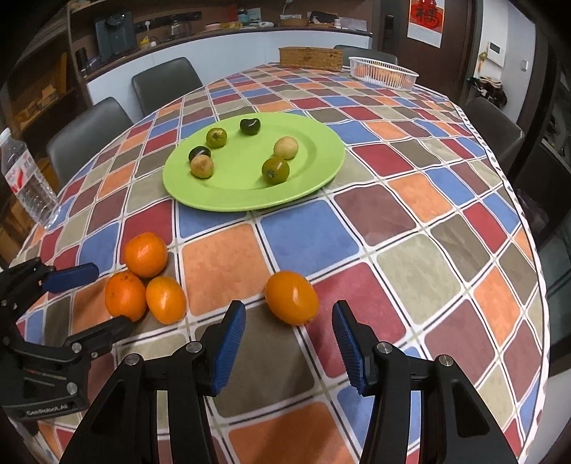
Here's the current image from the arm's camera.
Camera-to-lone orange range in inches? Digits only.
5.0

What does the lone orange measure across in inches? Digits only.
1.5

